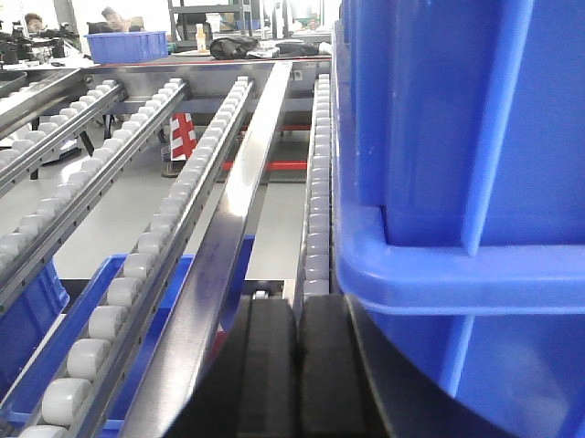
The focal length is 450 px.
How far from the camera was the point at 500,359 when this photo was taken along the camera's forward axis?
0.20 metres

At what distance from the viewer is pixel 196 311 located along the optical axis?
1.152 ft

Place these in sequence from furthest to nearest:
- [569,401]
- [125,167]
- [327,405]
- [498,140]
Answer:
1. [125,167]
2. [569,401]
3. [498,140]
4. [327,405]

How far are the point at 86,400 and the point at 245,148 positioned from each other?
0.40m

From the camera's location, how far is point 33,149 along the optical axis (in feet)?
2.46

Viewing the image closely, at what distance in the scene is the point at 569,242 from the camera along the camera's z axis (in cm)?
18.2

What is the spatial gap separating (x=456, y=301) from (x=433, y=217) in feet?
0.12

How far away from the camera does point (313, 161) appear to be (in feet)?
2.15

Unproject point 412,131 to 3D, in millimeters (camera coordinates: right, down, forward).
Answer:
(46, -28, 172)

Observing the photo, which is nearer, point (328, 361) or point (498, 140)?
point (328, 361)

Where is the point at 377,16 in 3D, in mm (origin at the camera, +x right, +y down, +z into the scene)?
(33, -73, 175)

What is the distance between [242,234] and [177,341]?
0.486ft

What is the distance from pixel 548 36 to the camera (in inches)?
5.74

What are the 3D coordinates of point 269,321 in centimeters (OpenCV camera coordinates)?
(-0.5, 2.6, 9.8)

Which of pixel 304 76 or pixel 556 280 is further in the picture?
pixel 304 76

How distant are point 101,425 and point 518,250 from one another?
31.6cm

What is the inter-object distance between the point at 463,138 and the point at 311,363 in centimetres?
11.8

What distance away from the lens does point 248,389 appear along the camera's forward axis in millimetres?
77

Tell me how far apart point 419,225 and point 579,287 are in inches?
2.31

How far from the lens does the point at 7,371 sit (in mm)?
825

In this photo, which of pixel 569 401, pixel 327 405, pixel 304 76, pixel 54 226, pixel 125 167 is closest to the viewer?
pixel 327 405

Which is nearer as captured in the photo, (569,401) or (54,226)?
(569,401)

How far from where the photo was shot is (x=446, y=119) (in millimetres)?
167
